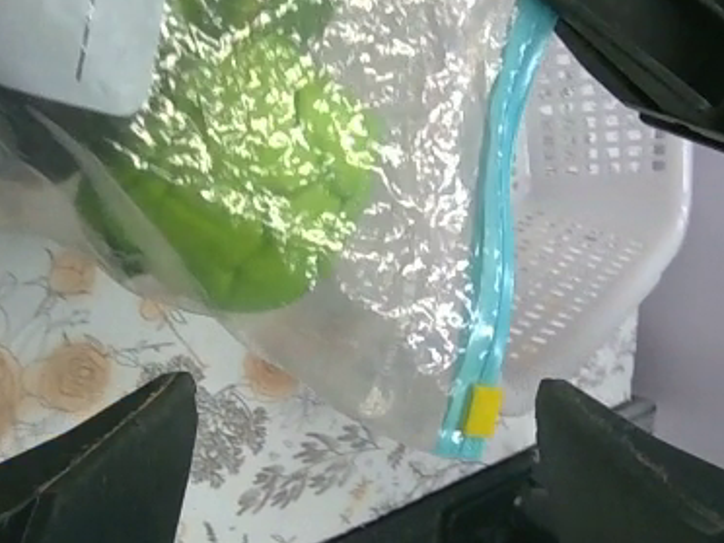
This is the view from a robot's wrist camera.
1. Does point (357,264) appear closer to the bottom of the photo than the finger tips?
No
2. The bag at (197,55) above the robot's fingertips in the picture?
Yes
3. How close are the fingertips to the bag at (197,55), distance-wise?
Approx. 0.076 meters
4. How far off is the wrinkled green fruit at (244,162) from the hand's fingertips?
Approx. 0.057 meters
